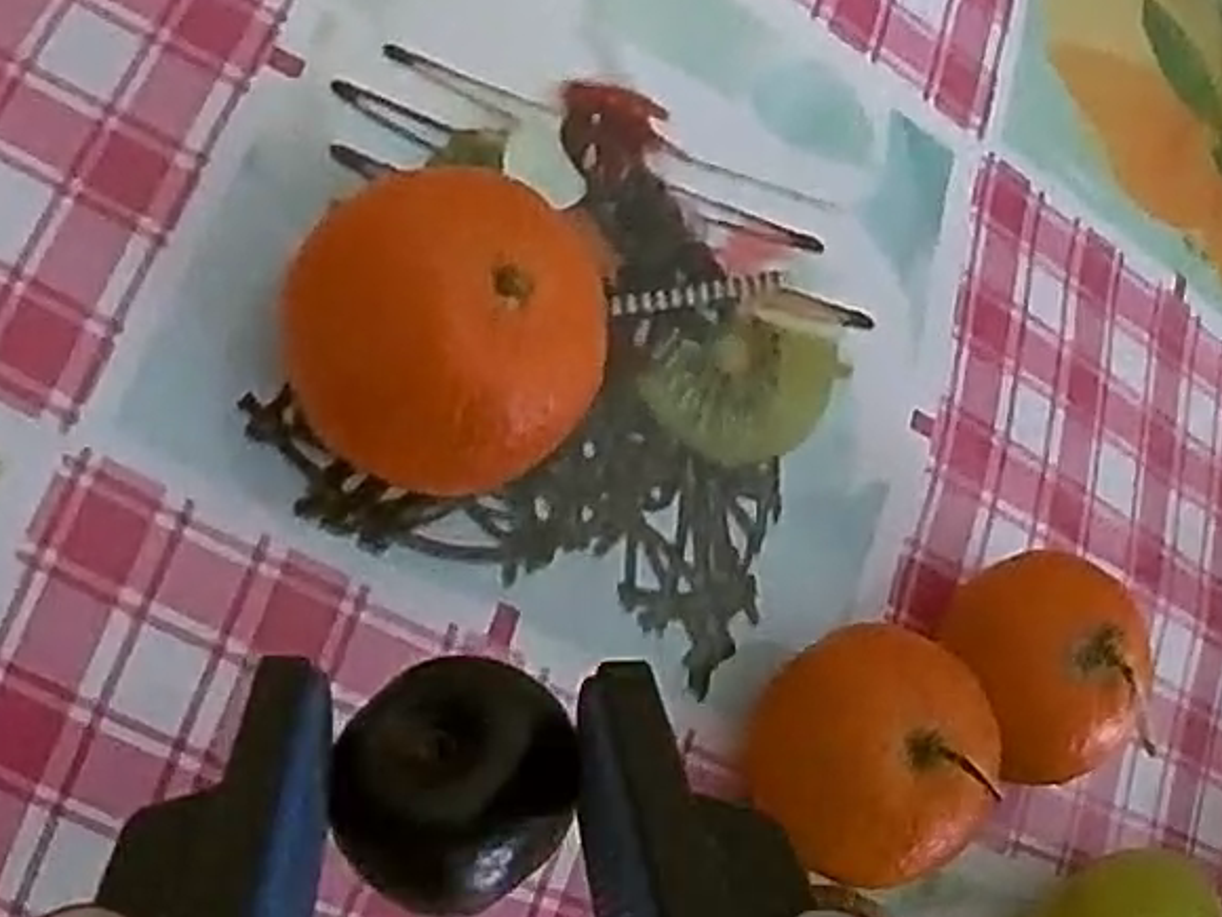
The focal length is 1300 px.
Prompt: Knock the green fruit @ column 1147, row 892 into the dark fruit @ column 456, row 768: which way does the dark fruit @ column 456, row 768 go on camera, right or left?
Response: left

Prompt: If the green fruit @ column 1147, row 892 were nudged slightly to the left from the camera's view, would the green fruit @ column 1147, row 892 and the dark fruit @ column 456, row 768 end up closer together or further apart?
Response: closer together

